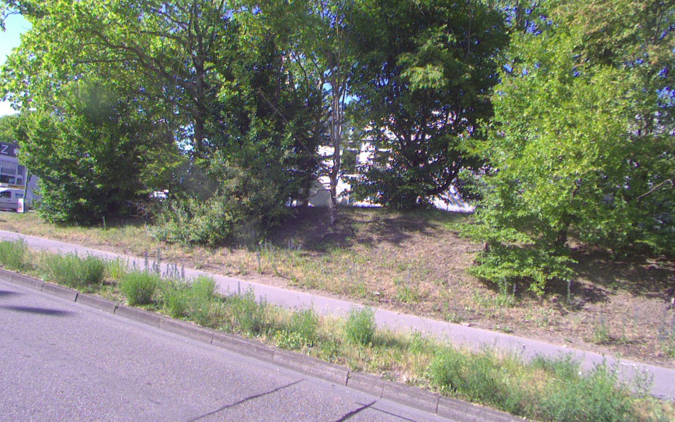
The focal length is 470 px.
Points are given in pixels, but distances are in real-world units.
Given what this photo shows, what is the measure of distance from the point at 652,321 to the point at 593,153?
3098 mm

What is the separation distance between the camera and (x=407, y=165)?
53.6 ft

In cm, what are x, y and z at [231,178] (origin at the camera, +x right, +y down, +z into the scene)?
(-331, -97, 1449)

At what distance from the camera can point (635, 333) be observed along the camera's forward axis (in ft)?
27.6

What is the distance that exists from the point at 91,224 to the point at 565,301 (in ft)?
50.2

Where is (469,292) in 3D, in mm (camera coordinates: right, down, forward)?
(2789, 1698, 10233)

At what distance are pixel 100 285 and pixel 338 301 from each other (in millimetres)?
4525

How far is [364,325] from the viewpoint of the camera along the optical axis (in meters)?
6.19

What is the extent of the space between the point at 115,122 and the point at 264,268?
1098cm

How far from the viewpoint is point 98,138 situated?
53.4ft

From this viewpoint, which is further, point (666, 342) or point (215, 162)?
point (215, 162)

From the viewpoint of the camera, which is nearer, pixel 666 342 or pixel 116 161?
pixel 666 342

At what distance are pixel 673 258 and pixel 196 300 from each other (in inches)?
409

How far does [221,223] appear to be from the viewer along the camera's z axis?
523 inches

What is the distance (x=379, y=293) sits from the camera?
10.1 meters

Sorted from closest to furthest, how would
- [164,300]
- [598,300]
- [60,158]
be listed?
[164,300] < [598,300] < [60,158]

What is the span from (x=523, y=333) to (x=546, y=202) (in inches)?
104

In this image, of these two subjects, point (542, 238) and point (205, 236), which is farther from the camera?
point (205, 236)

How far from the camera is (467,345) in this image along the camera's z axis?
6.75 m

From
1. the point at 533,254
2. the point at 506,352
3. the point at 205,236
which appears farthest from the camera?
the point at 205,236

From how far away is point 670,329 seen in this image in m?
8.57

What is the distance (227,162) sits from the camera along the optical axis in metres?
15.0

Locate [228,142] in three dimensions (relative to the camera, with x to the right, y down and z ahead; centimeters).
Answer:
(-395, -237, 1688)
